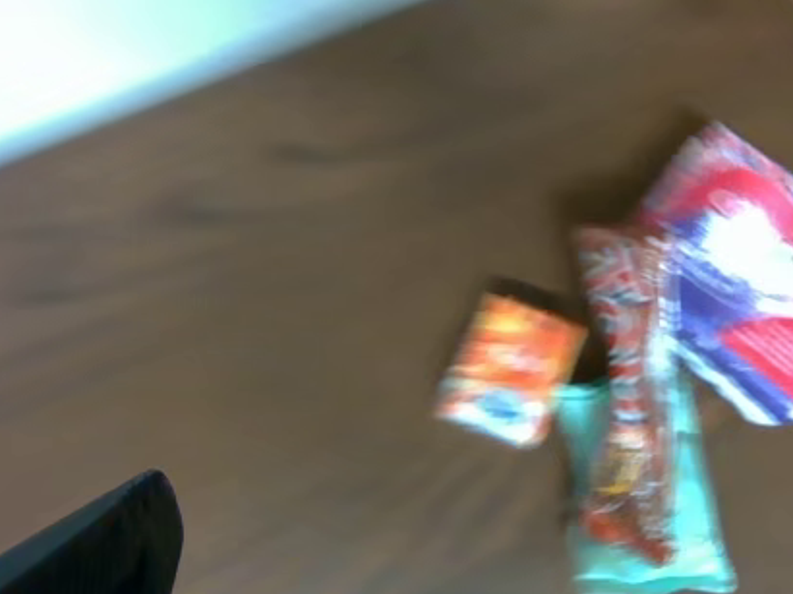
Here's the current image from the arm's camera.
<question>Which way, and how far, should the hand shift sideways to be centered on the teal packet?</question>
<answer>Something like 7.1cm right.</answer>
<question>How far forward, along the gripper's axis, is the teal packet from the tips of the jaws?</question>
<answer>That'd be 16.5cm.</answer>
